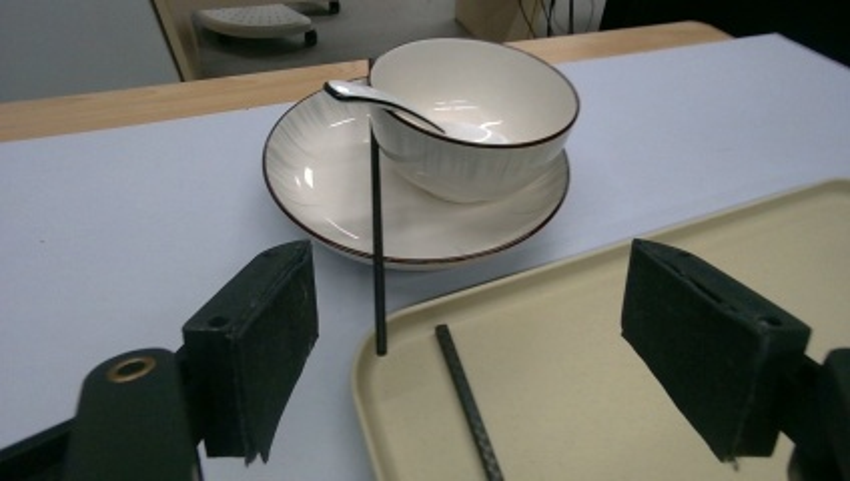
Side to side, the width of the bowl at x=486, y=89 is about 11 centimetres.
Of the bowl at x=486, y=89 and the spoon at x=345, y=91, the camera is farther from the bowl.
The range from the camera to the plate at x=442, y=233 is 25 centimetres.
